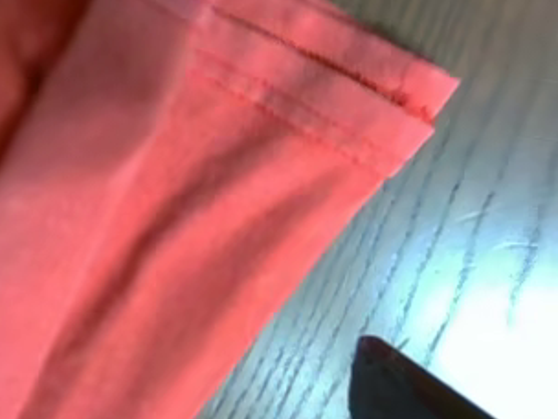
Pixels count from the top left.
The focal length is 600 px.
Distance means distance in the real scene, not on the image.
* **pixel <472, 315> / pixel <312, 305> distance:** 0.050 m
* **pixel <470, 192> / pixel <223, 45> distance:** 0.088 m
* **pixel <180, 89> / pixel <44, 245> distance:** 0.067 m
* **distance camera to pixel <312, 305>:** 0.204 m
* **shallower of pixel <180, 89> and pixel <472, 315>:** pixel <180, 89>
* **pixel <223, 45> depth:** 0.178 m
* **measured depth of pixel <44, 245>:** 0.183 m
